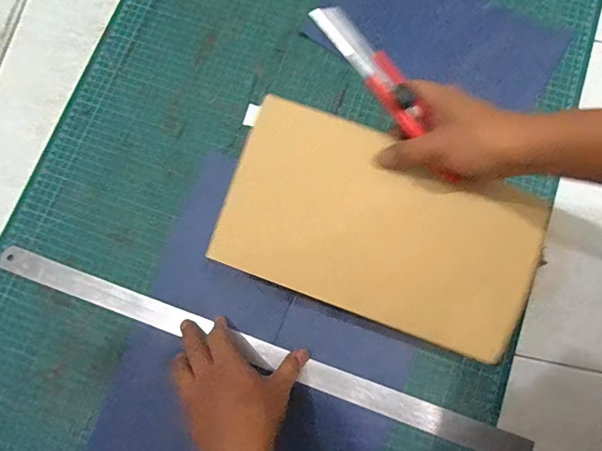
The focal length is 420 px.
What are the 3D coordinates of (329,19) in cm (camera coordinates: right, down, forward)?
(2.4, -17.0, 34.9)

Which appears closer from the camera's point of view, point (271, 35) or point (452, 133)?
point (452, 133)

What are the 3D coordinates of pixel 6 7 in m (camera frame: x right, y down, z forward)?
(-0.391, -0.291, 0.597)

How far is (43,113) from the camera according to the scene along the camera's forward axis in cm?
56.0

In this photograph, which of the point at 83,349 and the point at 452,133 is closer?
the point at 452,133

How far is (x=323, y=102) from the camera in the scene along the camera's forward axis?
1.704 ft

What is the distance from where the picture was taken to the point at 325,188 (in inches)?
15.98

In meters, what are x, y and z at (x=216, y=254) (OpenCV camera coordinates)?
(-0.081, 0.028, 0.414)

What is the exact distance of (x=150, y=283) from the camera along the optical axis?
49.8cm

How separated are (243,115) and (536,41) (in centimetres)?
38.1

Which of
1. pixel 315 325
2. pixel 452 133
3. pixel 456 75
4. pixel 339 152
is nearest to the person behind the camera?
pixel 452 133

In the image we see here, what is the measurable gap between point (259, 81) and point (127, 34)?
18.8cm

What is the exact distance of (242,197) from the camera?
0.409 m

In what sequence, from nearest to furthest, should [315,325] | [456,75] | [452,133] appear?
1. [452,133]
2. [315,325]
3. [456,75]

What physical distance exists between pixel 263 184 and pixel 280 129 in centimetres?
5.5

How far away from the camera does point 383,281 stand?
409 millimetres

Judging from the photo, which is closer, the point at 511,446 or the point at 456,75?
the point at 511,446

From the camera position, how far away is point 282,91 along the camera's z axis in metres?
0.530

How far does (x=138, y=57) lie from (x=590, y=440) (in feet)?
2.255

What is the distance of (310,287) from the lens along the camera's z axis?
1.343 ft

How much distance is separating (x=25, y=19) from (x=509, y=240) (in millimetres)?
664

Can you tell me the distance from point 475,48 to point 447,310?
33.9 cm

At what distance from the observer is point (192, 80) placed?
54.5cm
